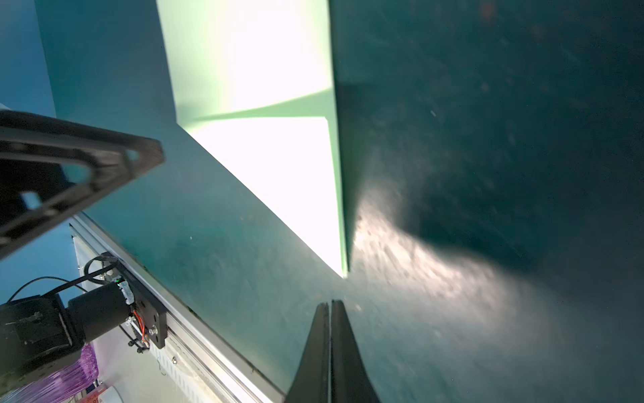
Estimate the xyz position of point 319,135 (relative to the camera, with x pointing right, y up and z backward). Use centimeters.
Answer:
(-0.3, 3.1, -14.1)

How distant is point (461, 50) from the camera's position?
99 mm

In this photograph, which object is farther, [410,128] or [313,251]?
[313,251]

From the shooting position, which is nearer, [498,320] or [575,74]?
[575,74]

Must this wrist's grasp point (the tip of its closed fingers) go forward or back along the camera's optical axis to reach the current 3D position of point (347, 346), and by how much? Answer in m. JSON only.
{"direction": "back", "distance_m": 0.024}

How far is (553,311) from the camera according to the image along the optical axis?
9.8cm

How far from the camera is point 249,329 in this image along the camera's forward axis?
220 millimetres

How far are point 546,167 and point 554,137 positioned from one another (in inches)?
0.43

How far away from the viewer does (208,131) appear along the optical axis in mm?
196

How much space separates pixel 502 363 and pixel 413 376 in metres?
0.050

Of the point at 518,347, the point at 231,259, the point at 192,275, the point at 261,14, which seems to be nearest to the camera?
the point at 518,347

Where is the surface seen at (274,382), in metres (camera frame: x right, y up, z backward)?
(-0.047, -0.173, -0.214)

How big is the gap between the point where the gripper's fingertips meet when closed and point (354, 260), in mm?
55

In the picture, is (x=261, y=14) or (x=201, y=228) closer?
(x=261, y=14)

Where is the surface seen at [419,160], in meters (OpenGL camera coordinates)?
(0.049, 0.013, -0.115)

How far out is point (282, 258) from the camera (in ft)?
0.585

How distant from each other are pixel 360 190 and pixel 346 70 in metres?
0.064

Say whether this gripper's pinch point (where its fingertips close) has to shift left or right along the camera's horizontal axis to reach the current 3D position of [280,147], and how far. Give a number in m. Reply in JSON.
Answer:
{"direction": "left", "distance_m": 0.030}

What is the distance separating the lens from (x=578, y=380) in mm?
98

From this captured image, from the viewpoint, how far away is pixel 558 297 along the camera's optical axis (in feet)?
0.317

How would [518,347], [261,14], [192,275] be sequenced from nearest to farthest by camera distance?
[518,347] < [261,14] < [192,275]

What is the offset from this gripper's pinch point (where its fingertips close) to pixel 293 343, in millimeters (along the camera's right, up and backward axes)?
(-25, -73, -96)

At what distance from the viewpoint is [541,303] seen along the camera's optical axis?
100mm

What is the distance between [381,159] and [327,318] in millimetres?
79

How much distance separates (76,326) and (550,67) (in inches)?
19.83

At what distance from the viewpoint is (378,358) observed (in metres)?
0.149

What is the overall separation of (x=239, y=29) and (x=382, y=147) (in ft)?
0.411
